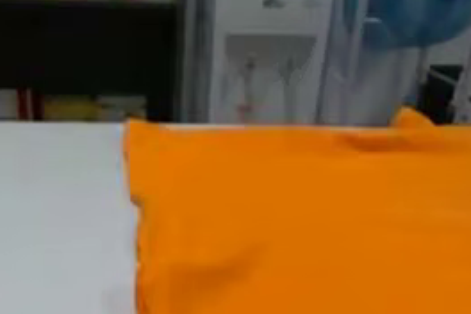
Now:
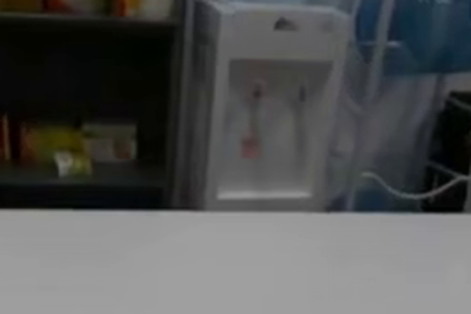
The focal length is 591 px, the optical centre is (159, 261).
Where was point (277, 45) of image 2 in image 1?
[266, 21]
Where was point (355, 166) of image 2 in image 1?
hidden
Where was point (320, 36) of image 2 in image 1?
[303, 12]
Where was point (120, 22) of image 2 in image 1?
[129, 3]
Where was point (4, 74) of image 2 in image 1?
[28, 52]
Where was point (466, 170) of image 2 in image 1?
hidden
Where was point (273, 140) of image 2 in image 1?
[265, 106]
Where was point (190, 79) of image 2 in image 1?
[192, 54]
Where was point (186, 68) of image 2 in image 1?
[189, 44]
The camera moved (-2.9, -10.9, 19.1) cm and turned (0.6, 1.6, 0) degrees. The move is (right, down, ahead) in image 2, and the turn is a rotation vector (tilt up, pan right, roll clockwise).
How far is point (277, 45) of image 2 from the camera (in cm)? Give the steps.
In image 1: (266, 21)
Lens distortion: small
With the camera's turn undone = (266, 21) rotated by (-0.6, -1.6, 0) degrees = (249, 29)
Disparity in x = 249 - 277 = -28 px
Pixels from centre = 249 - 159 = 90 px
Depth = (focal length × move right - pixels from centre × move ahead) / disparity = (591 × (-2.9) - 90 × 19.1) / (-28) = (-1713.9 - 1719) / (-28) = -3432.9 / (-28) = 122.6 cm
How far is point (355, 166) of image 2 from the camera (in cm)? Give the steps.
In image 1: hidden, so can't triangulate
Estimated depth ≈ 154.3 cm
